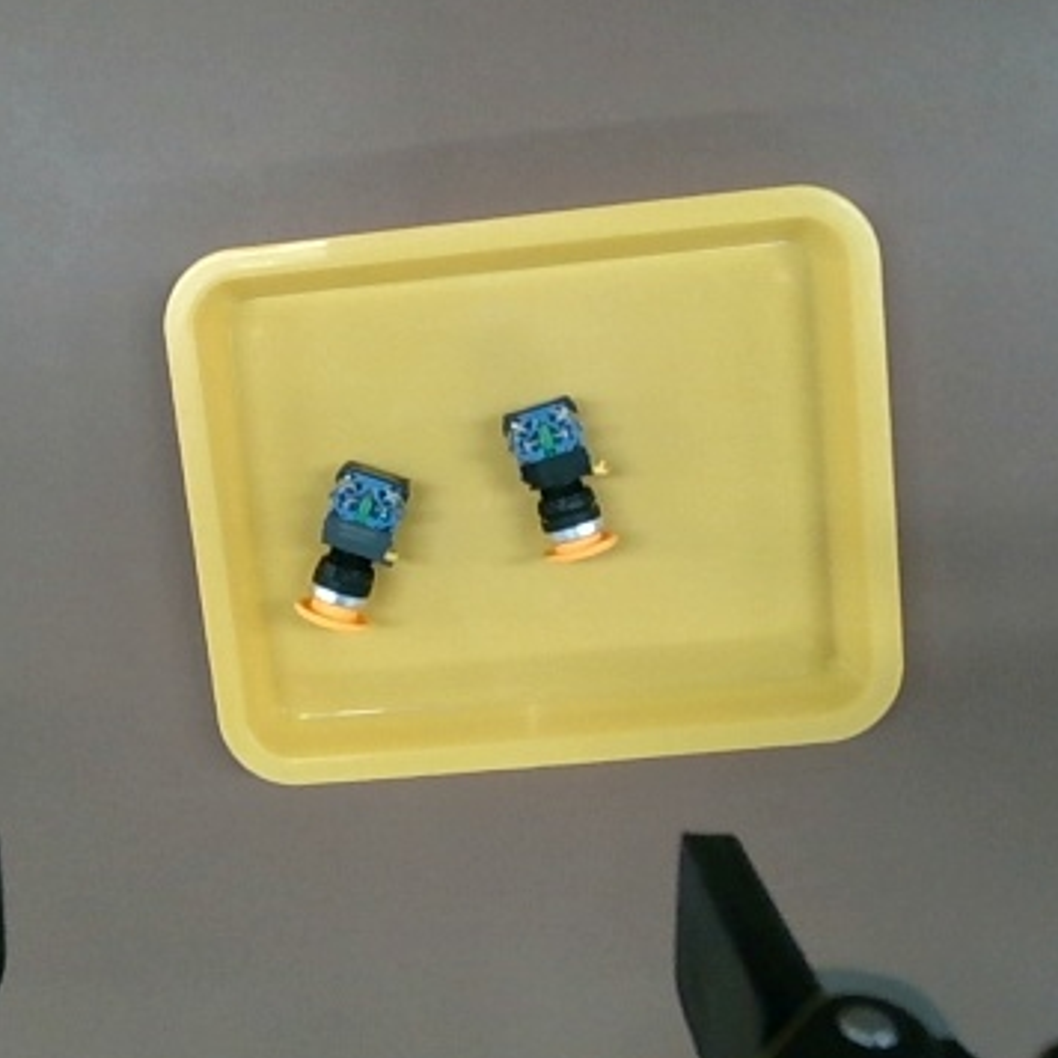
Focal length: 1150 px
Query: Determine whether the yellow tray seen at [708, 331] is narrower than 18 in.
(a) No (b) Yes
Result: (b) Yes
